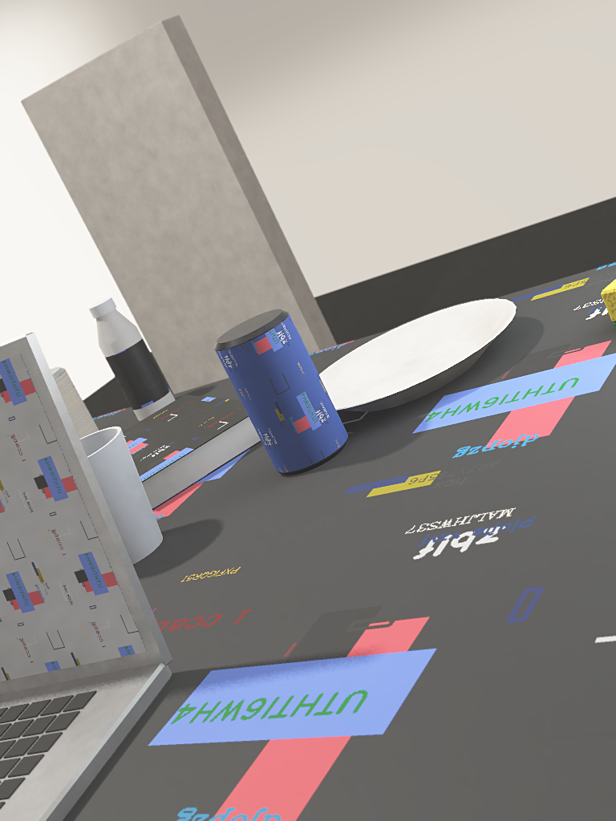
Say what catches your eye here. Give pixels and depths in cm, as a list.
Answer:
- bottle (130, 360): 136.5 cm
- can (281, 392): 92.7 cm

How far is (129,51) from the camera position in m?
3.932

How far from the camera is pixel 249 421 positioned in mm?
1083

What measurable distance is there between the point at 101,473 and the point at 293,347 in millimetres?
178

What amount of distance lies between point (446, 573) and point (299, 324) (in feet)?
11.395

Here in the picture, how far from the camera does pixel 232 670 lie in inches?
26.89

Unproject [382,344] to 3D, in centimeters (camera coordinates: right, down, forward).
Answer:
(7.2, -6.3, 113.6)

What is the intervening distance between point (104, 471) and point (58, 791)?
0.330 m

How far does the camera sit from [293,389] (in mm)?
929

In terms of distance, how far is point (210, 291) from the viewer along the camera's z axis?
4242 mm

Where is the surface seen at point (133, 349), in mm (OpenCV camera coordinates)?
(-201, -70, 1366)

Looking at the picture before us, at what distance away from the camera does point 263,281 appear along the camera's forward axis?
4111 millimetres

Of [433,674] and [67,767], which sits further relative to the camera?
[67,767]

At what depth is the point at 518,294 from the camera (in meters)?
1.153

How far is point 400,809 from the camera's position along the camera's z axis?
0.493 metres

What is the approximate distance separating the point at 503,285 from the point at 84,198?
1.781 m

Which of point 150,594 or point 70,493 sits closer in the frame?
point 70,493

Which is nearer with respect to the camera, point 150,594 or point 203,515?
point 150,594
